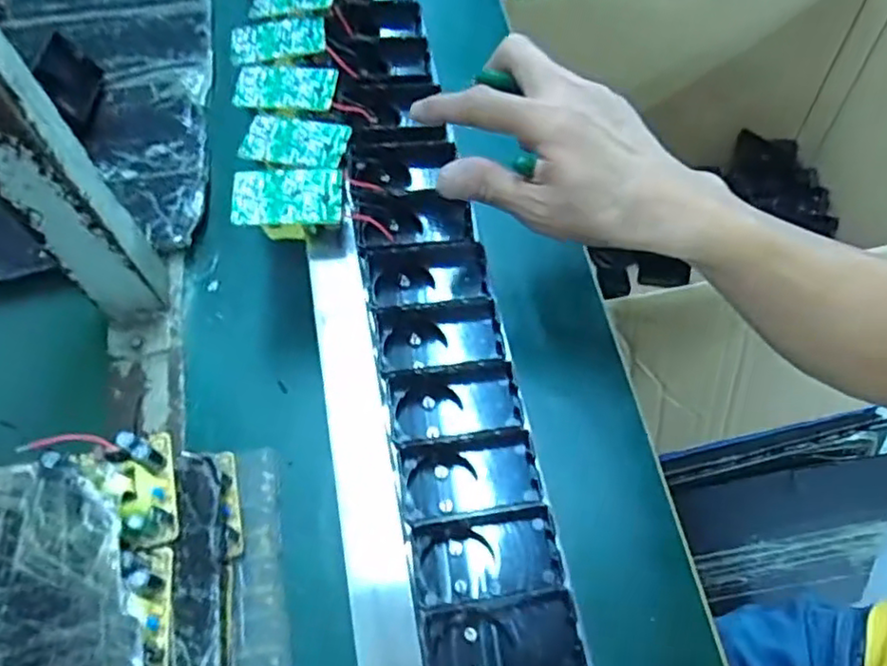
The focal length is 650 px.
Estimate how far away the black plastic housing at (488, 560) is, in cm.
32.4
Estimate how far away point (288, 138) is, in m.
0.407
